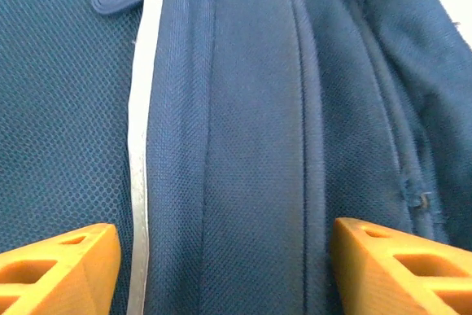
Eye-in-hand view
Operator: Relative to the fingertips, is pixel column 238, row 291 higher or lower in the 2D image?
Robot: lower
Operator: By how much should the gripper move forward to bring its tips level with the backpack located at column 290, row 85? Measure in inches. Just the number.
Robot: 1.1
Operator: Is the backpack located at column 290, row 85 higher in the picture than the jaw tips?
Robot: yes
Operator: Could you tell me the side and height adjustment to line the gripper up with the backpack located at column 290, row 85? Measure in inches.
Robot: right: 0.8 and up: 1.5
